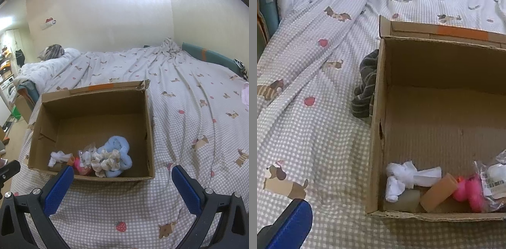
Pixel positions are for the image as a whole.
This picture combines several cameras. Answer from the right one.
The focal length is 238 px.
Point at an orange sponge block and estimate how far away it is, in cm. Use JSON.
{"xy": [439, 191], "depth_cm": 27.9}
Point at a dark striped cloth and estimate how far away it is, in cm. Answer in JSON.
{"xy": [365, 85], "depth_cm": 36.9}
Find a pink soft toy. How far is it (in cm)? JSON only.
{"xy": [468, 190], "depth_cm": 26.8}
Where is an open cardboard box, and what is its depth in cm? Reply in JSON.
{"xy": [452, 68], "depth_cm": 29.4}
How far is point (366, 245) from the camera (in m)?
0.228
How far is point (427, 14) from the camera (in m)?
0.649
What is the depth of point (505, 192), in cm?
24.6
